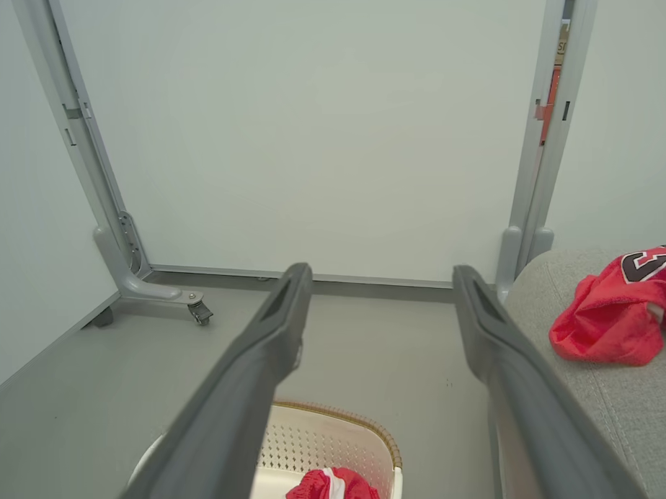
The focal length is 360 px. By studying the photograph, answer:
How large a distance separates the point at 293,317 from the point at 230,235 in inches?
34.23

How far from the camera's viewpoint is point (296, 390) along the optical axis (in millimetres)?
701

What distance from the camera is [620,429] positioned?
0.785 ft

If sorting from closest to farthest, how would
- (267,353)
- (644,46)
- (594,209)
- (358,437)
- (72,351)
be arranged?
(267,353) < (358,437) < (644,46) < (594,209) < (72,351)

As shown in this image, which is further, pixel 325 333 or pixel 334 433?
pixel 325 333

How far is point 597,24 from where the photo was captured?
0.542 meters

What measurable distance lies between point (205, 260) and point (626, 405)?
92.7 cm

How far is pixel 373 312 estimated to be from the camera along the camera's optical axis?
2.908 ft

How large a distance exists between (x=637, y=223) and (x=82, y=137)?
1.209 m

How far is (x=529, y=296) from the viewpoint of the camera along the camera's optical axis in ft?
1.417

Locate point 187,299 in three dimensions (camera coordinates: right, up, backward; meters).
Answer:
(-0.344, -0.120, -0.883)

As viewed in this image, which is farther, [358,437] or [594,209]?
[594,209]

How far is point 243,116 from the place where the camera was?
2.524 feet

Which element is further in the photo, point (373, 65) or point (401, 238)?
point (401, 238)

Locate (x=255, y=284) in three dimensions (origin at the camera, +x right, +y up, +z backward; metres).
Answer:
(-0.219, -0.102, -1.045)

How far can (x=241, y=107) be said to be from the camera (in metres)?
0.762

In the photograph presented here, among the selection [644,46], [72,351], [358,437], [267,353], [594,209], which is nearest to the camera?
[267,353]

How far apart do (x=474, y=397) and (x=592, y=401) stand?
0.401m

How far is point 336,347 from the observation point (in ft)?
2.596

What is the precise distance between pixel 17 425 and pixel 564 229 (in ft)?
3.804

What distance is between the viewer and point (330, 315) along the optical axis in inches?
34.98

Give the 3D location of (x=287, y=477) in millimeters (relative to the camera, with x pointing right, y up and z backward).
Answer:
(-68, -345, -541)

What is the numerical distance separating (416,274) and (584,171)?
1.368 feet
